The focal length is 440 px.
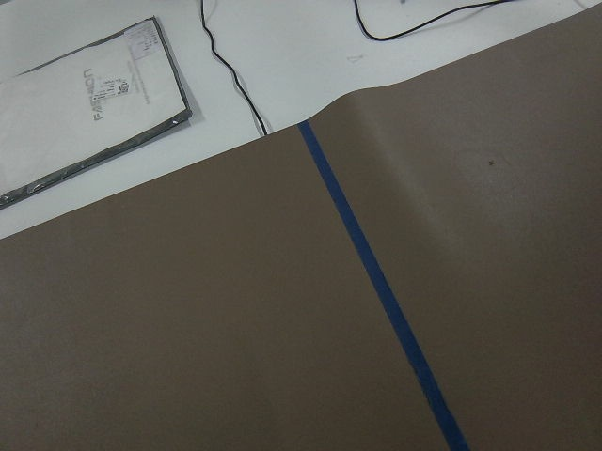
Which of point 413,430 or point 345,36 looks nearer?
point 413,430

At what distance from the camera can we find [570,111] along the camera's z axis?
0.35m

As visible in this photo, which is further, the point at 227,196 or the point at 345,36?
the point at 345,36

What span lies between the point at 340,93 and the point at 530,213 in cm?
31.4

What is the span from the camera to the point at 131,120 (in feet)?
1.97

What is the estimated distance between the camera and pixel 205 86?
0.61 m

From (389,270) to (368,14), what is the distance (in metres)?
0.46

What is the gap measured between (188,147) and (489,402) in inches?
17.70

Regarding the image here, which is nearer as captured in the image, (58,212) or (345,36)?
(58,212)

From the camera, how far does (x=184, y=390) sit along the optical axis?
30.2 cm

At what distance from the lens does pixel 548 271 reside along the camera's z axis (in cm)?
29.4

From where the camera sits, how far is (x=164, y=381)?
0.31 meters

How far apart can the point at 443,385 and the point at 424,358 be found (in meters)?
0.02

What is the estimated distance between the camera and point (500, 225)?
31.7 centimetres

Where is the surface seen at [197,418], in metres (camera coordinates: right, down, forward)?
(-0.069, 0.127, 0.291)

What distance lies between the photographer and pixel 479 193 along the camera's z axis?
0.33m

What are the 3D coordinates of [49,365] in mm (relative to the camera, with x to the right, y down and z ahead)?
(-191, 105, 331)
